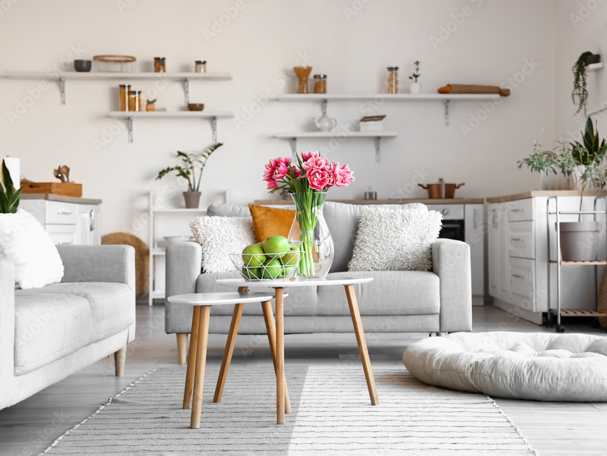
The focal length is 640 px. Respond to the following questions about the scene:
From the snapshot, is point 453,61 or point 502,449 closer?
point 502,449

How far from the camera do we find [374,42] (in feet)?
19.3

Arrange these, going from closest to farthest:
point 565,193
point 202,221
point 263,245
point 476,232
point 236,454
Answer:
1. point 236,454
2. point 263,245
3. point 202,221
4. point 565,193
5. point 476,232

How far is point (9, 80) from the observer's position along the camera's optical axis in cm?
588

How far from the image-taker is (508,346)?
115 inches

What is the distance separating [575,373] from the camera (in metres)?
2.28

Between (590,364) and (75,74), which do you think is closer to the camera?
(590,364)

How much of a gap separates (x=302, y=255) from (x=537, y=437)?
37.2 inches

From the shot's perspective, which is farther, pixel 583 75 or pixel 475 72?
pixel 475 72

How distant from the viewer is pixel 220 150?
5909 millimetres

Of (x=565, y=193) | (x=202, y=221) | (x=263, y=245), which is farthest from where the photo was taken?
(x=565, y=193)

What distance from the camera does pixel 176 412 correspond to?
7.38 feet

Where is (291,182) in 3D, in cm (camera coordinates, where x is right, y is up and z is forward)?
(-4, 17, 233)

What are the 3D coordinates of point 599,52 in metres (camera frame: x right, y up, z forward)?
(2.20, 1.31, 4.75)

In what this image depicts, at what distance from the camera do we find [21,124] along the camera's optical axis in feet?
19.3

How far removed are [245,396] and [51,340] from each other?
78 cm

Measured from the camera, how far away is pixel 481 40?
230 inches

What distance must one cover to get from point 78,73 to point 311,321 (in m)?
3.78

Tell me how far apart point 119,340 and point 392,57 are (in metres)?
4.03

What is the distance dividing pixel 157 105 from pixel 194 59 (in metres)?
0.54

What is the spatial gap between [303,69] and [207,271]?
3000 millimetres

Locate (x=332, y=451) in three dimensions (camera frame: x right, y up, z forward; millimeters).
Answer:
(82, -636, 1827)

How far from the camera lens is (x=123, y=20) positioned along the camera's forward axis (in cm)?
589
